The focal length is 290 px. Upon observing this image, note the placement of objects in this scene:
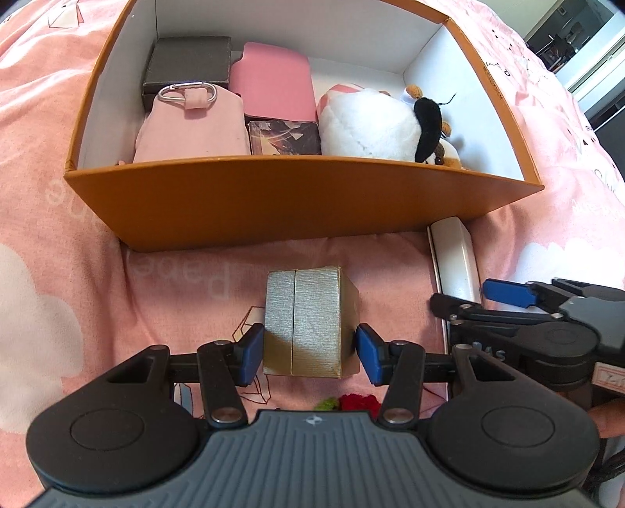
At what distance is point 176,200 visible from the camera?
11.7 centimetres

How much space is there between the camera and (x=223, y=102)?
18.3cm

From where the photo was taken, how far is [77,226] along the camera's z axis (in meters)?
0.121

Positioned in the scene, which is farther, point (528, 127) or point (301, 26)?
point (528, 127)

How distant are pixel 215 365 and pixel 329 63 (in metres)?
0.323

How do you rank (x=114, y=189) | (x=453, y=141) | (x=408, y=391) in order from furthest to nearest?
(x=453, y=141) > (x=114, y=189) > (x=408, y=391)

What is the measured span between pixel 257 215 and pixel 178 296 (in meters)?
0.079

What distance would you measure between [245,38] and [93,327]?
0.928ft

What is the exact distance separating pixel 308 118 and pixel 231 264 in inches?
5.39

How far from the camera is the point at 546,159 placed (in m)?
0.286

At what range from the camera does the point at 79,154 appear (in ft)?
0.274

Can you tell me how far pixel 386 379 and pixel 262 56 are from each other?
0.279 m

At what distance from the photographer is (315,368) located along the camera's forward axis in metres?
0.133

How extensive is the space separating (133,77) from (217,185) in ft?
0.460

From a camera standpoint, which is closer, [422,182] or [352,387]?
[422,182]

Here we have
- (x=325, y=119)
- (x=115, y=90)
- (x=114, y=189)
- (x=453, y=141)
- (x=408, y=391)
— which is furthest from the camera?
(x=453, y=141)

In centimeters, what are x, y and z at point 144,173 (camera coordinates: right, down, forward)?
(-6.1, -3.2, 9.0)

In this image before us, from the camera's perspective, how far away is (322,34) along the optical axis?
23.6 cm

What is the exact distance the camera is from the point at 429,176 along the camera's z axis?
13.7cm

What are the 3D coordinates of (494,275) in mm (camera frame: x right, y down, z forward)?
(171, 13, 238)

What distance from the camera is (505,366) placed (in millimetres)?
73

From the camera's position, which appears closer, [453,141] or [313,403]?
[313,403]

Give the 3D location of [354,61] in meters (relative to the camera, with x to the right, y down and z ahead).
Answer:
(0.048, -0.235, 0.281)
